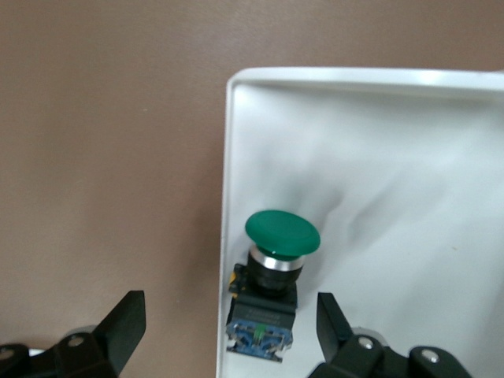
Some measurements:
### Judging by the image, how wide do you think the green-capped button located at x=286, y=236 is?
3.9 cm

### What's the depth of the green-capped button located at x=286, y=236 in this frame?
15.3 cm

